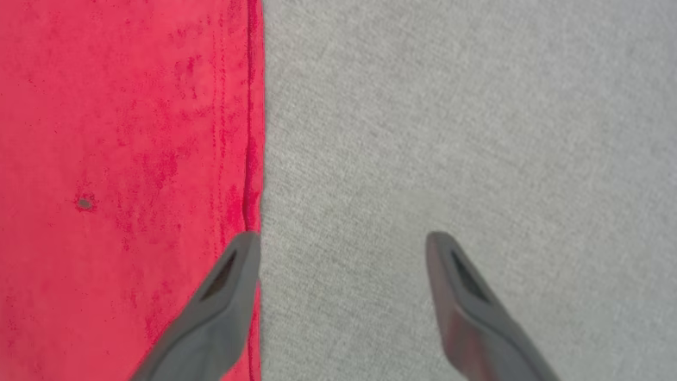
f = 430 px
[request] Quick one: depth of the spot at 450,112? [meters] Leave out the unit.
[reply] 0.242
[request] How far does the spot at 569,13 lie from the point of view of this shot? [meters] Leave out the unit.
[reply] 0.263
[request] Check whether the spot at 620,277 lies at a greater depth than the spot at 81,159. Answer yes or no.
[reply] yes
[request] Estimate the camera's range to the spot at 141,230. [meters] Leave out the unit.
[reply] 0.209
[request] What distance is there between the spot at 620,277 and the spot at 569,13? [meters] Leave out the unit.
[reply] 0.161
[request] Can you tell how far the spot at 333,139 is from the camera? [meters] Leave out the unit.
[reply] 0.231
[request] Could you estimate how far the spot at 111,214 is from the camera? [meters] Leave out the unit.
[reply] 0.207
